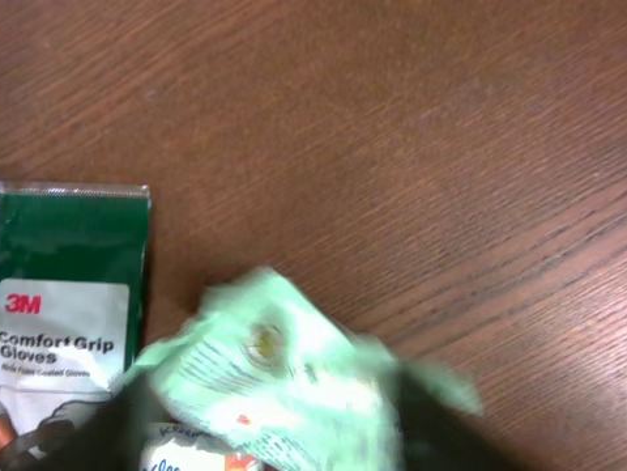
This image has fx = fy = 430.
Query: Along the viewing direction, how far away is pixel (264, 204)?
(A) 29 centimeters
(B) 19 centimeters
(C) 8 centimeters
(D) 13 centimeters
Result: (B) 19 centimeters
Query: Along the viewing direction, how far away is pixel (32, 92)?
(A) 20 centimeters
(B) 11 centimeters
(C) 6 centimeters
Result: (A) 20 centimeters
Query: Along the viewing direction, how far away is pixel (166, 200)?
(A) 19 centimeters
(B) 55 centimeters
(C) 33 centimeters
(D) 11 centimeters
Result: (A) 19 centimeters
